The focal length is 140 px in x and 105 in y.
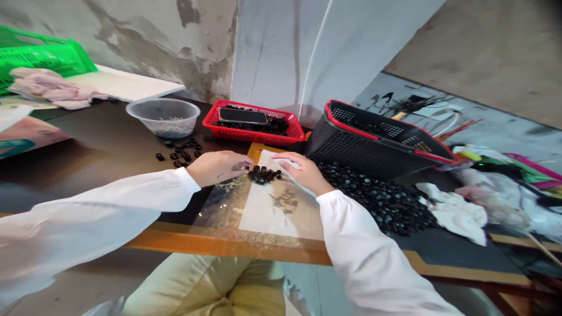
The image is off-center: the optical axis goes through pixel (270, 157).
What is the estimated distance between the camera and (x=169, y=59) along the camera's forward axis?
54.4 centimetres

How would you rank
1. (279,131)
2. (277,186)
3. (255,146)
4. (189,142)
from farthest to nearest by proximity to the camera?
(279,131), (255,146), (189,142), (277,186)

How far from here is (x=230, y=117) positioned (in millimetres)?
855

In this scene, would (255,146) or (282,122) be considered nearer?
(255,146)

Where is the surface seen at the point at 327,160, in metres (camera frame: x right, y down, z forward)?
(0.179, 0.014, 0.437)

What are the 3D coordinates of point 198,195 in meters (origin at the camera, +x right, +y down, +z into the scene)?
(-0.149, 0.105, 0.287)

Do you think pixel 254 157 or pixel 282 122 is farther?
pixel 282 122

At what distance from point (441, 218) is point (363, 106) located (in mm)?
608

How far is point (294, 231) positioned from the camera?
0.27 m

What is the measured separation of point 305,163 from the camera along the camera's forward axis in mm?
291

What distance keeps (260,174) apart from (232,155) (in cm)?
11.8

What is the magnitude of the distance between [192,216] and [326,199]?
0.25 meters

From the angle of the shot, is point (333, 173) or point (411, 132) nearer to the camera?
point (333, 173)

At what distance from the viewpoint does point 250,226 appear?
261 mm

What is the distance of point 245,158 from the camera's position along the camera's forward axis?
29.4 cm

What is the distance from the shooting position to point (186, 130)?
0.40 meters

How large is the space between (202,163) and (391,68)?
77.1 cm

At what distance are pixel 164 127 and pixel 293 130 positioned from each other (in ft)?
1.28

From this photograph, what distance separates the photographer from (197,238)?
0.23 meters

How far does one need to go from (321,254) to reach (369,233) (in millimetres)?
102

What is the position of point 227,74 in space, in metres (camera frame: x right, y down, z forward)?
(-0.181, -0.465, 0.585)

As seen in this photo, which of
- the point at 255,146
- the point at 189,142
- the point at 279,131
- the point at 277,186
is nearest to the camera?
the point at 277,186

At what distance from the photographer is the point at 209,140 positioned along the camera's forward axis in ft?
1.38
